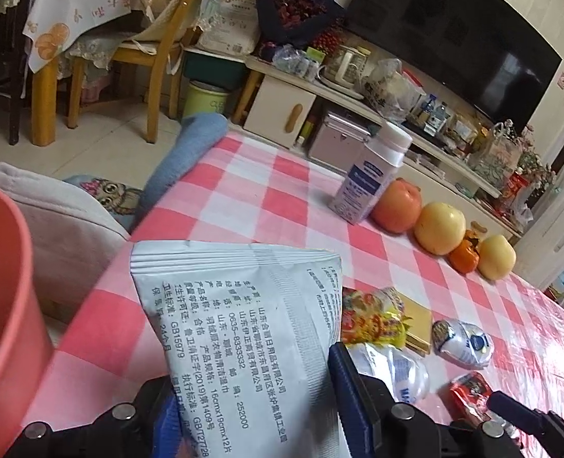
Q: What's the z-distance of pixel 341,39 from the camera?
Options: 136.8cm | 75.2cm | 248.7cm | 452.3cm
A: 136.8cm
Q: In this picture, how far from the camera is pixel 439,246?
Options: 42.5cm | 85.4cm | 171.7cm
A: 42.5cm
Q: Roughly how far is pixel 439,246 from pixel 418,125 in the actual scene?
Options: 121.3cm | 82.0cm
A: 121.3cm
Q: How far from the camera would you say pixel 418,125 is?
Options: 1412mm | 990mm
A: 1412mm
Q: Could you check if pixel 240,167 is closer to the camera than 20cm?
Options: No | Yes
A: No
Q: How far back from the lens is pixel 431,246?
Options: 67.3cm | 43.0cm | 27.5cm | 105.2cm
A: 43.0cm
